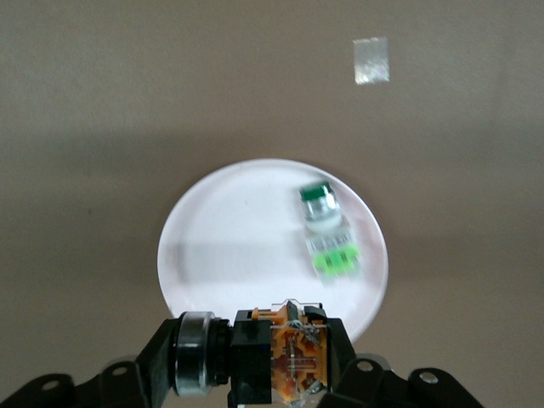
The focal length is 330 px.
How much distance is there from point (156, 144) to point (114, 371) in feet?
0.598

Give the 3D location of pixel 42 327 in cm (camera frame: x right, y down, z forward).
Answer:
(-21.7, 11.2, 30.4)

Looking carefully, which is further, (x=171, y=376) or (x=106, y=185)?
(x=106, y=185)

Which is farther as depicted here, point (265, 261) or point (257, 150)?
point (265, 261)

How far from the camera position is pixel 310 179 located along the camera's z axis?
25.1 centimetres

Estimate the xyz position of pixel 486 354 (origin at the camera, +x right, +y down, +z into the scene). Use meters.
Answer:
(0.197, 0.137, 0.304)

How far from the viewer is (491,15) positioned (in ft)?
0.743

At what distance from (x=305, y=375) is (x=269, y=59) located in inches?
8.04

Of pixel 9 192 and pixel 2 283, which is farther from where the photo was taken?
pixel 2 283

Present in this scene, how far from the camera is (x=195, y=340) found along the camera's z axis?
134mm

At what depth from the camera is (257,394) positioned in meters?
0.131

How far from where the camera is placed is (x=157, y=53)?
23.7 centimetres

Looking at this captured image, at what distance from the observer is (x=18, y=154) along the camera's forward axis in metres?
0.259

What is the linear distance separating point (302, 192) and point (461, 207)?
13.4 cm

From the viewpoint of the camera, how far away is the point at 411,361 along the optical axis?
12.11 inches

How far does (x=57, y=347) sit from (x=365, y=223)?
12.10 inches

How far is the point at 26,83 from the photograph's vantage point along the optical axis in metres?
0.245
